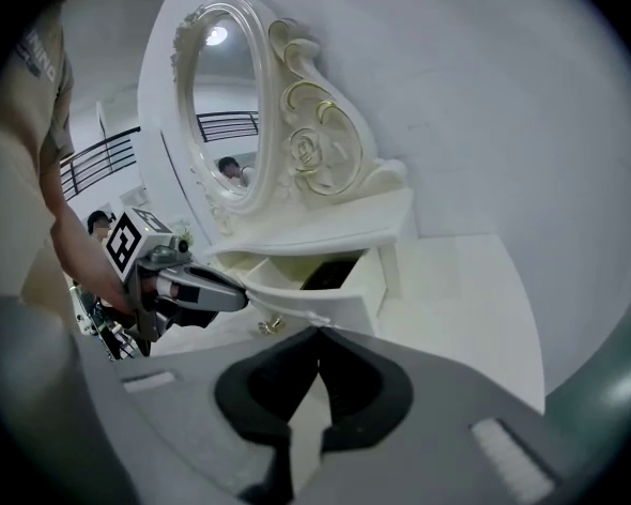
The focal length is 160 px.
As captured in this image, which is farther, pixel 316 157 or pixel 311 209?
pixel 311 209

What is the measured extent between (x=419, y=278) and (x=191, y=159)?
78.7 centimetres

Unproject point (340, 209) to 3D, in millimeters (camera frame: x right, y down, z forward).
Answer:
(35, -60, 216)

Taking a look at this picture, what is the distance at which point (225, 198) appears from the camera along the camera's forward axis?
0.47m

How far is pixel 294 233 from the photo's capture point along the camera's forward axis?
7.41 inches

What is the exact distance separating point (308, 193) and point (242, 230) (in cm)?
34.4

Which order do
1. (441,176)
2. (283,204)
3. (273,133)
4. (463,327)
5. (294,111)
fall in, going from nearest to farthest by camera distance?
(463,327) → (441,176) → (294,111) → (273,133) → (283,204)

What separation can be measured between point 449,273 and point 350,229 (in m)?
0.13

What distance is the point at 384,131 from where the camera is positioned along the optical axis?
183 millimetres

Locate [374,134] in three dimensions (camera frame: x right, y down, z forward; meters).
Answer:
(0.085, -0.172, 0.193)

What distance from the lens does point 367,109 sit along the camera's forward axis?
0.18m

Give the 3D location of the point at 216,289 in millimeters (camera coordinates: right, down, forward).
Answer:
(-111, 42, 164)

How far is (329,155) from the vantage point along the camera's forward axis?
215mm

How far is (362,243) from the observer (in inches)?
4.40

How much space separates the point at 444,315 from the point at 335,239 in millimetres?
120

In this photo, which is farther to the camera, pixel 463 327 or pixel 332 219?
pixel 332 219

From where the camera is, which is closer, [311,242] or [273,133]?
[311,242]

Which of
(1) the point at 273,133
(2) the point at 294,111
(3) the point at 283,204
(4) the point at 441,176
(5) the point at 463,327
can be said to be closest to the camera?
(5) the point at 463,327

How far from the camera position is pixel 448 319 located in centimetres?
11.0

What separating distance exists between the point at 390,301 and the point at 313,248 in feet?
0.33

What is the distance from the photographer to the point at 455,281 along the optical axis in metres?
0.14

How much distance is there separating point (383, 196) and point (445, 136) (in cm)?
11.5

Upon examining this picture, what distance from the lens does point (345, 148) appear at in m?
0.20
